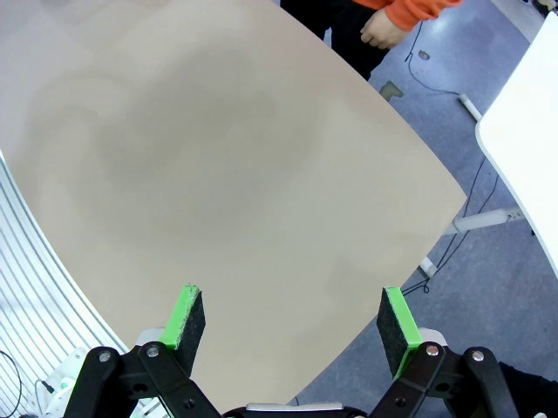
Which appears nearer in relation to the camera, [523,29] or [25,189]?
[25,189]

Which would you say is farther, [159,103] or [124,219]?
[159,103]

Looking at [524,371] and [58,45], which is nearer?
[58,45]

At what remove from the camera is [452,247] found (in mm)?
1479

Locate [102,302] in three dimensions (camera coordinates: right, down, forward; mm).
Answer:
(-269, 132, 416)

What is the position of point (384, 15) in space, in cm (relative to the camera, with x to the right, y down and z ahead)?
(23.7, -45.2, 58.3)

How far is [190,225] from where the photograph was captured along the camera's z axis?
45.3 centimetres

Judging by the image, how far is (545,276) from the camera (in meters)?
1.553

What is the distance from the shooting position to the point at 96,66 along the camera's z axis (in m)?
0.470

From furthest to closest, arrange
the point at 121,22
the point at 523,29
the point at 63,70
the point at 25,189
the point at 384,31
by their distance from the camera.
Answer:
the point at 523,29 → the point at 384,31 → the point at 121,22 → the point at 63,70 → the point at 25,189

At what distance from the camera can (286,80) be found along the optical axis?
20.09 inches

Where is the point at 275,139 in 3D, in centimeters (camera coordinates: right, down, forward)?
(-0.7, -12.1, 49.1)

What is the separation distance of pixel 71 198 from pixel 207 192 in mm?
229

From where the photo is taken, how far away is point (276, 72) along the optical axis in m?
0.510

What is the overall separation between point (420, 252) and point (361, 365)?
43.36 inches

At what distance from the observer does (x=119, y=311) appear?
1.370ft

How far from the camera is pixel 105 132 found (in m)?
0.455

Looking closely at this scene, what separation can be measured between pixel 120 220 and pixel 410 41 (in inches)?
77.36

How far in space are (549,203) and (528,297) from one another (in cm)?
139.1

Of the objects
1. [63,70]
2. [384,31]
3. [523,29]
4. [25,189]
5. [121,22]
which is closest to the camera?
[25,189]

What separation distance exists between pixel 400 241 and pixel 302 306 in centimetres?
19.4

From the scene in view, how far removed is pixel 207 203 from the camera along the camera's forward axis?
0.461 meters

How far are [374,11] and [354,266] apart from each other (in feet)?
2.012
